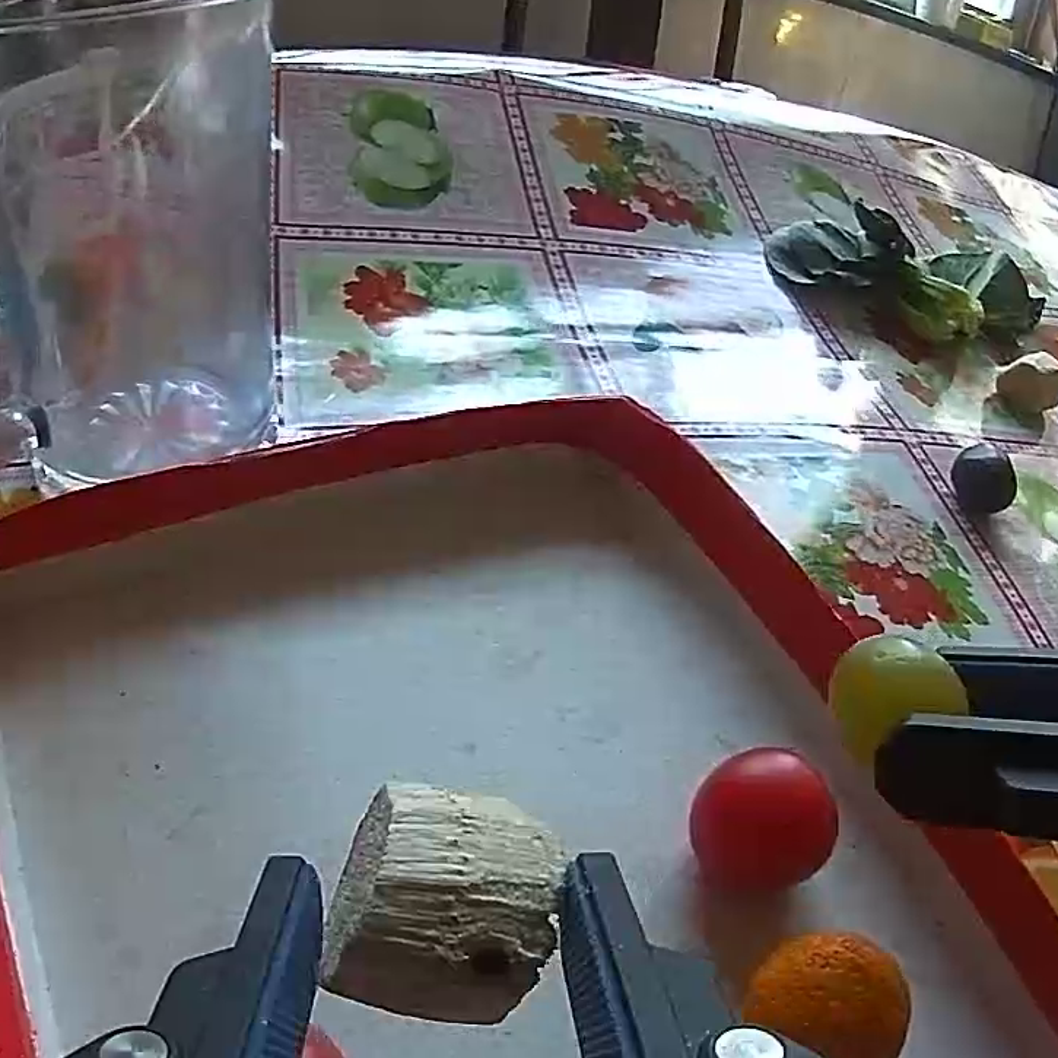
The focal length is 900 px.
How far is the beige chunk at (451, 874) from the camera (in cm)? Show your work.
True size: about 3.0 cm
Endpoints: (424, 1019), (467, 795)
Size in pixels = sqrt((467 - 424)^2 + (1019 - 795)^2) = 228 px
Distance = focal length * true size / size in pixels = 900 * 3.0 / 228 = 11.8 cm
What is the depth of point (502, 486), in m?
0.259
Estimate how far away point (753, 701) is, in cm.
22.7
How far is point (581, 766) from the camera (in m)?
0.209
